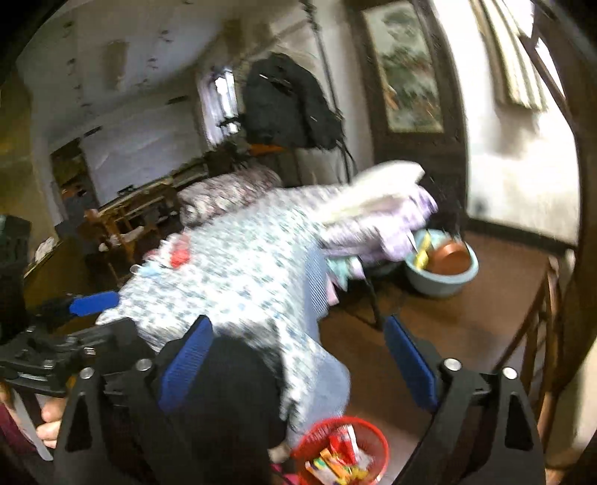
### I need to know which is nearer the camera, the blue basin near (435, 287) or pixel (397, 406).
pixel (397, 406)

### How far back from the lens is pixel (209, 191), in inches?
about 62.7 inches

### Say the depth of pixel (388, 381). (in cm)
about 64.5 centimetres

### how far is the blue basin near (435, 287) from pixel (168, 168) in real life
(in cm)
about 379.9 centimetres

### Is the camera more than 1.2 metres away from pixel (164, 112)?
yes

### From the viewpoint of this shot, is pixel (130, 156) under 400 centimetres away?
yes

